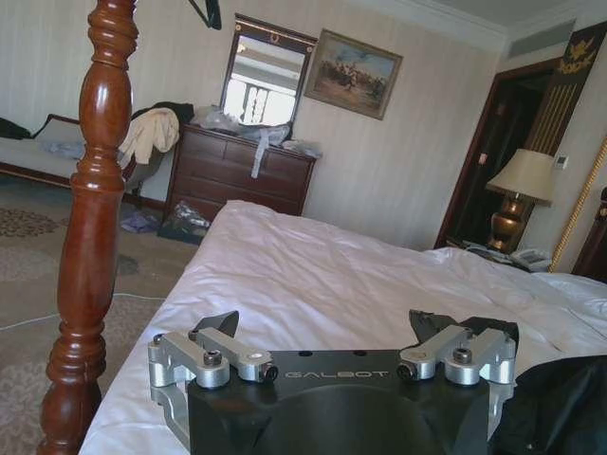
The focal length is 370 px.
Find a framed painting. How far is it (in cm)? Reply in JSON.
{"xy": [353, 73], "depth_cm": 355.7}
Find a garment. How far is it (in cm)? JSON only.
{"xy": [155, 128], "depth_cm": 278.0}
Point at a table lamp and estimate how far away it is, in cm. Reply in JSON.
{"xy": [525, 179], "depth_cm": 249.2}
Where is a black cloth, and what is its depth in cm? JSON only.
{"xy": [11, 130], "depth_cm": 324.3}
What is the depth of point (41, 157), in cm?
279.8
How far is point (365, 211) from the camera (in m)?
3.937
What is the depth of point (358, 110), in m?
3.650
